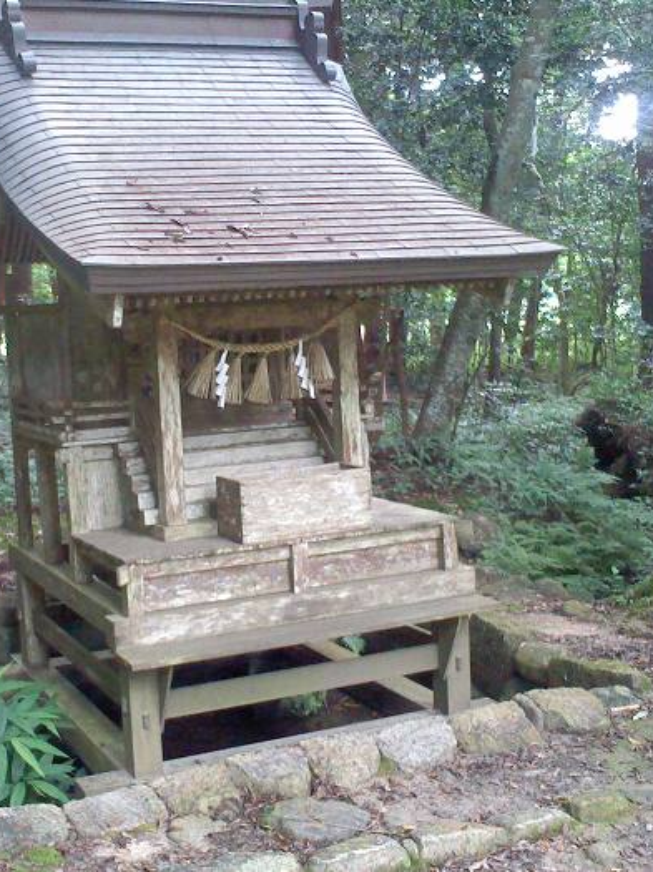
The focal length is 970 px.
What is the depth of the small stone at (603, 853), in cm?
489.8
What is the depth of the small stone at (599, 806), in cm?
525.0
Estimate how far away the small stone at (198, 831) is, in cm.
524.2
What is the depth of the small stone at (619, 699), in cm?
652.9
